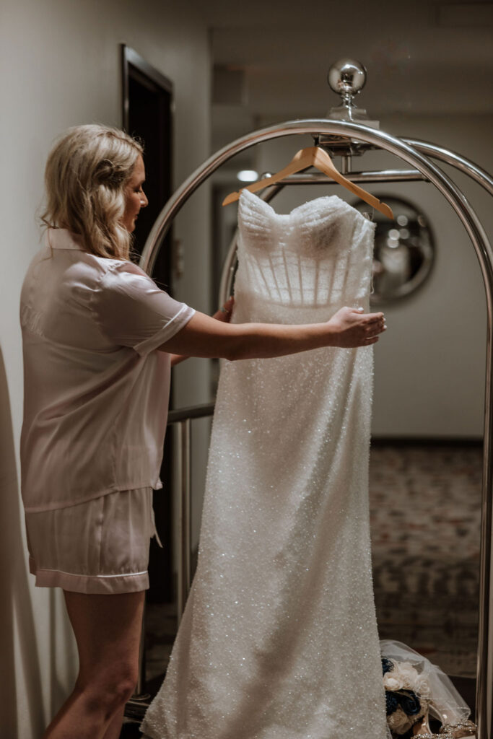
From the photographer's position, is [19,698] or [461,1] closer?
[19,698]

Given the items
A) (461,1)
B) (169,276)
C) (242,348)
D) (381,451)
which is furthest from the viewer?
(381,451)

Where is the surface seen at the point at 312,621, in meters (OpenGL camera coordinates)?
(0.15, -0.57, -1.83)

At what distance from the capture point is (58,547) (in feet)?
4.94

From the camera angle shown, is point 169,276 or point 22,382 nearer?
point 22,382

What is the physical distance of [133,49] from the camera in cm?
274

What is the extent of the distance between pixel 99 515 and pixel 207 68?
9.81 feet

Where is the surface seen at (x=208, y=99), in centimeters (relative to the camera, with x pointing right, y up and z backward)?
(-18, 133, -397)

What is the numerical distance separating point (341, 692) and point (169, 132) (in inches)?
90.5

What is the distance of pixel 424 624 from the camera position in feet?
10.7

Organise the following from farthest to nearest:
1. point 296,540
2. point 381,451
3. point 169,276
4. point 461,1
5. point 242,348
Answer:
point 381,451
point 461,1
point 169,276
point 296,540
point 242,348

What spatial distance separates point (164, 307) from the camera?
147cm

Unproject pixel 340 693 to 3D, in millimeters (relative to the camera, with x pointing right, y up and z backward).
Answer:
(209, -720, -1802)

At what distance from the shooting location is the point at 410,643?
3.03 metres

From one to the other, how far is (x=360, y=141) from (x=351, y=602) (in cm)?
104

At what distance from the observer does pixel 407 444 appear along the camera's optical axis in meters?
7.35

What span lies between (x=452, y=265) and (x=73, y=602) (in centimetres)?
629

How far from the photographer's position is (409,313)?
24.0 feet

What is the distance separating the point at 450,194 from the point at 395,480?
15.2ft

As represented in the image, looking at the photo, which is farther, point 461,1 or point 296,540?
point 461,1

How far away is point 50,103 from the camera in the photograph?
2.03 m

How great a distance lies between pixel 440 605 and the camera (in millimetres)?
3492

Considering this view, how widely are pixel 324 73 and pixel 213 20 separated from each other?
1.13 metres
